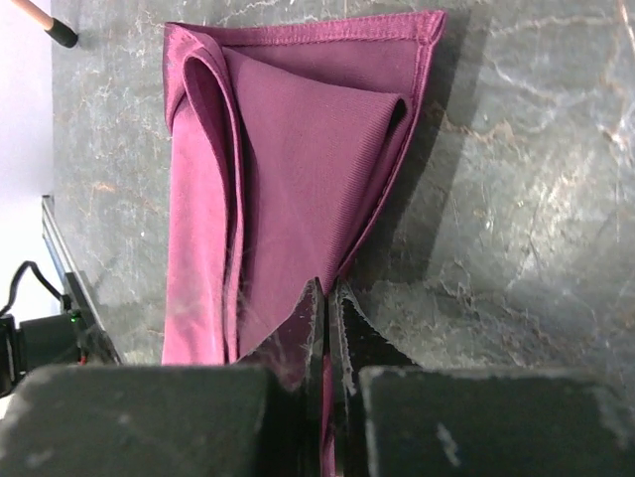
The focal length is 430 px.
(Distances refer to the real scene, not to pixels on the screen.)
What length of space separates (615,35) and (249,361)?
10.5 cm

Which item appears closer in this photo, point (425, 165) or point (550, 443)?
point (550, 443)

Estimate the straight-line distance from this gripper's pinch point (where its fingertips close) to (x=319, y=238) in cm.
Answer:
2.0

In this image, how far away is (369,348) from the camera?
0.279 feet

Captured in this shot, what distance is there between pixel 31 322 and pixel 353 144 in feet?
1.631

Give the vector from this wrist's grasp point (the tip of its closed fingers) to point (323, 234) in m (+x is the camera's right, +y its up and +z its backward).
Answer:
(-0.002, 0.019, -0.008)

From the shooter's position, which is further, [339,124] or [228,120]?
[228,120]

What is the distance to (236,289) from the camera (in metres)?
0.228

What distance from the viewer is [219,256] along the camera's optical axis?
0.232m

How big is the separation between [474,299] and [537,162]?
1.68 inches

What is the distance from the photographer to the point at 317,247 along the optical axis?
16.2 cm

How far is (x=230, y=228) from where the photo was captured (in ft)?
0.723

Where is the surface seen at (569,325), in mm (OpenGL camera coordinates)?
(64, -22, -105)

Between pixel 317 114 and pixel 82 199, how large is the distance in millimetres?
437

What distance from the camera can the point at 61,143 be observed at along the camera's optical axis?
1.862 feet

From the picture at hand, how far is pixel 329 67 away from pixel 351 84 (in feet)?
0.049

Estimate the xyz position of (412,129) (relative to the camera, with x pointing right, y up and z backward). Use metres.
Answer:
(0.030, 0.034, -0.134)

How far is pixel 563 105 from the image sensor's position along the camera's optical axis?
0.102 m

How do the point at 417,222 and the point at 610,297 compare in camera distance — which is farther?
the point at 417,222

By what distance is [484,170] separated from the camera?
120 mm

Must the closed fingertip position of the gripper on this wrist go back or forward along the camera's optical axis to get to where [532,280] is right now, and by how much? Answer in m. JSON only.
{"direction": "back", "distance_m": 0.038}

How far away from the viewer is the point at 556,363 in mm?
109

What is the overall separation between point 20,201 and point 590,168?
2.627 feet

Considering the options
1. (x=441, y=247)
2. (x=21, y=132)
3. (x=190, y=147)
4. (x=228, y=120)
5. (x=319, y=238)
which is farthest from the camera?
(x=21, y=132)

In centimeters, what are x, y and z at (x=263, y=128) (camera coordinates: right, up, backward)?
(-2.3, 4.6, -18.2)

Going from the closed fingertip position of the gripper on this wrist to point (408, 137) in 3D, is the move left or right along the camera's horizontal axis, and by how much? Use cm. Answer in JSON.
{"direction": "right", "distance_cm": 2.5}

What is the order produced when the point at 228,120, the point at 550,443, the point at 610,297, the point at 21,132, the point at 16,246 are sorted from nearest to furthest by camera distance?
1. the point at 550,443
2. the point at 610,297
3. the point at 228,120
4. the point at 21,132
5. the point at 16,246
